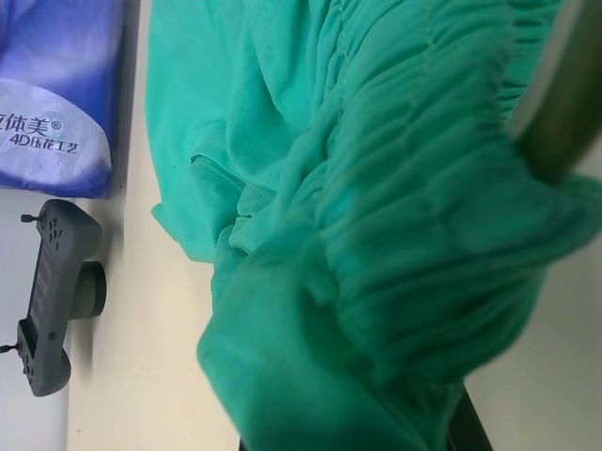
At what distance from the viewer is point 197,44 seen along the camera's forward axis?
0.204 m

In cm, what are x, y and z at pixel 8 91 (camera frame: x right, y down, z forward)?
(-24.9, -11.6, 31.2)

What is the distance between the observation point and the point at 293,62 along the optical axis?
0.126m

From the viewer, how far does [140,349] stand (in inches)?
12.59

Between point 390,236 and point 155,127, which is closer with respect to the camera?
point 390,236

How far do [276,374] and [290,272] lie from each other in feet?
0.066

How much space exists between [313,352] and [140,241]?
11.97 inches

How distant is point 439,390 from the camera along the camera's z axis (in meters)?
0.070

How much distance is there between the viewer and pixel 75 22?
323 mm

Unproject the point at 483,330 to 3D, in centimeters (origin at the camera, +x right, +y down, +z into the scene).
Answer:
(3.7, 2.1, 7.4)

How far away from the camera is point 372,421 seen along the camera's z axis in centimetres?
5.9

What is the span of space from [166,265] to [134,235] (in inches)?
2.96

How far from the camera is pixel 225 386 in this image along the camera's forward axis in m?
0.072

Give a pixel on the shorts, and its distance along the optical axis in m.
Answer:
(395, 236), 0.073 m

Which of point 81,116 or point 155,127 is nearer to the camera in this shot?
point 155,127

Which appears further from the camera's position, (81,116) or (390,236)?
(81,116)

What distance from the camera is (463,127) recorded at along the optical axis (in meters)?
0.076

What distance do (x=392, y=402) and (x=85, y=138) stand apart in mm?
362
